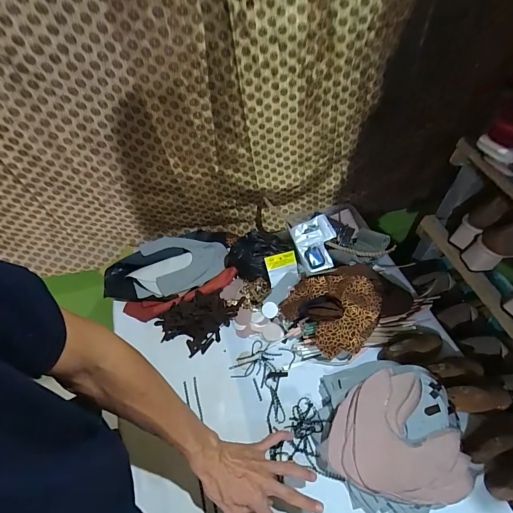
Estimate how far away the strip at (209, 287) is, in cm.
72.0
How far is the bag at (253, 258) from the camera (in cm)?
75.0
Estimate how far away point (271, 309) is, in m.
0.694
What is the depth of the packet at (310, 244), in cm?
77.4
